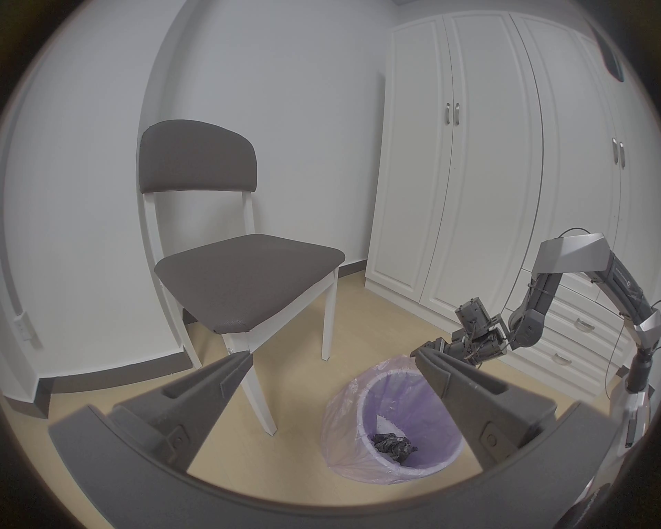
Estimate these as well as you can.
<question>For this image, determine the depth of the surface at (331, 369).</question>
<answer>60.4 cm</answer>
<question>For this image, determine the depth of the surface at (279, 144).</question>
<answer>72.6 cm</answer>
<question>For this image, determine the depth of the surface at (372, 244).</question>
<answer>107.6 cm</answer>
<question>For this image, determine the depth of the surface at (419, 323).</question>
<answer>87.6 cm</answer>
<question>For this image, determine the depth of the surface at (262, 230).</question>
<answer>83.5 cm</answer>
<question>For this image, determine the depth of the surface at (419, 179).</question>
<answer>76.8 cm</answer>
